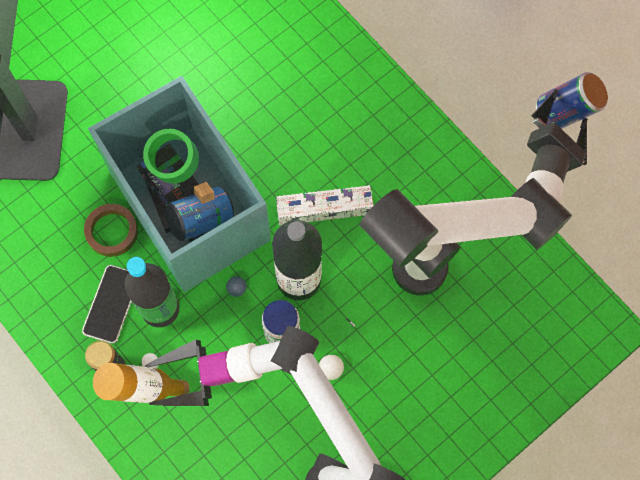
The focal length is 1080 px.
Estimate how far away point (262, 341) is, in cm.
209.0
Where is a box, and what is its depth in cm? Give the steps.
Position in the image: (324, 204)
Edge pixels: (278, 210), (371, 199)
Size in pixels = sqrt((371 - 278)**2 + (210 - 199)**2) = 94 px
Real size ~ 18.5 cm
Distance = focal length * real size / size in pixels = 1080 * 18.5 / 94 = 212.6 cm
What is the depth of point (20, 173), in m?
2.181
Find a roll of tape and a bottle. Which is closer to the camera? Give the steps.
Roll of tape: pixel (154, 145), depth ~ 202.7 cm
Bottle: pixel (135, 383), depth ~ 177.0 cm
Comparison: 177.0 < 202.7
Answer: bottle
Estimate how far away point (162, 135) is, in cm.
201.2
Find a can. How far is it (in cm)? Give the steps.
Position in the image: (198, 214)
Edge pixels: (168, 224), (231, 203)
Size in pixels = sqrt((231 - 168)**2 + (224 - 203)**2) = 66 px
Real size ~ 12.2 cm
Distance = focal length * real size / size in pixels = 1080 * 12.2 / 66 = 199.6 cm
